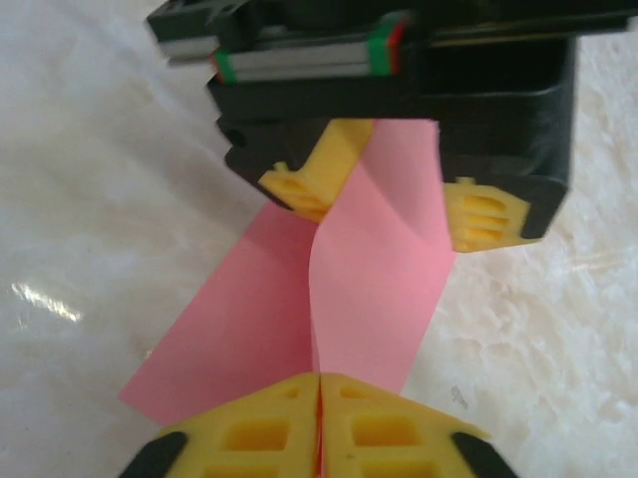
Kindly provide the distance between pixel (428, 316) and pixel (420, 62). Report lengths in cm. ~15.0 centimeters
Which is farther from the spot the photo was taken from, pixel (584, 281) or pixel (428, 316)? Pixel (584, 281)
Which sits further from the lens, pixel (478, 54) or pixel (177, 335)? Pixel (177, 335)
How far into the scene is pixel (420, 62), counting from the camera? Report lengths in cm. ~6.8 centimeters
Can you tell how far pixel (302, 200) is from the camera? Report lengths in cm. ~12.5 centimeters
